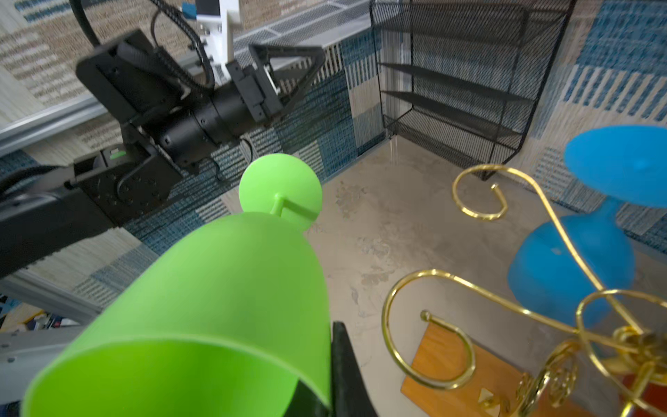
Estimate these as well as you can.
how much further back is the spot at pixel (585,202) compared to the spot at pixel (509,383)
15.9 cm
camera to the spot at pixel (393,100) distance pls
77.8 cm
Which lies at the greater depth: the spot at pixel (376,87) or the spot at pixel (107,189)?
the spot at pixel (376,87)
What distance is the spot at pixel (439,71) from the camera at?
62.0 cm
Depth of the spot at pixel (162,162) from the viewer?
24.7 cm
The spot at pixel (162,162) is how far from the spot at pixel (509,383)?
52.6 cm
